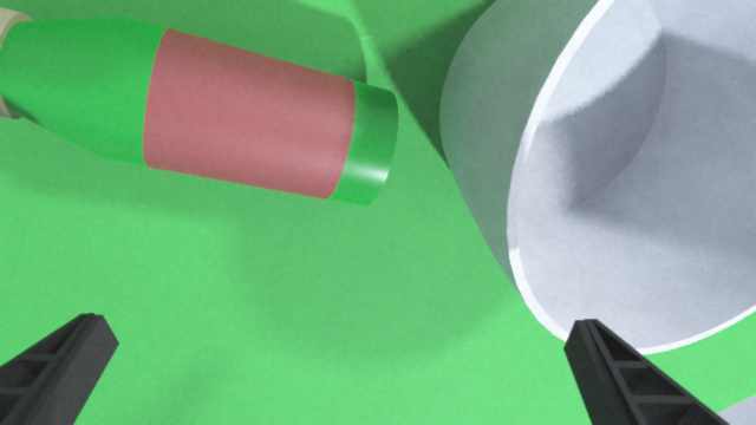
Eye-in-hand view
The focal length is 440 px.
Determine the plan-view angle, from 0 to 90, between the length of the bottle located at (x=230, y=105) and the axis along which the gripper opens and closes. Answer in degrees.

17

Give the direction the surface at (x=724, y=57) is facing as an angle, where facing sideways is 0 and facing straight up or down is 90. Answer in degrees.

11

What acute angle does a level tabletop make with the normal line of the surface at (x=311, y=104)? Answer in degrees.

52

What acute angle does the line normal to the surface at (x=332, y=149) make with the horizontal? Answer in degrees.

84

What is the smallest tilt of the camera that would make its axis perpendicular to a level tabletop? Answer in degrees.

29

